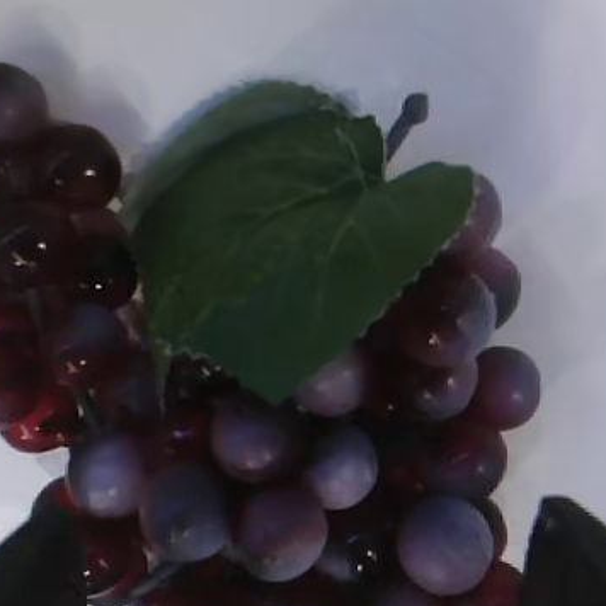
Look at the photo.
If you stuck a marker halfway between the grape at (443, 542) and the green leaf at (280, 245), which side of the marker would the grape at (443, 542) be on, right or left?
Right.
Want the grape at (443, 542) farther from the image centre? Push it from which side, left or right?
Left.
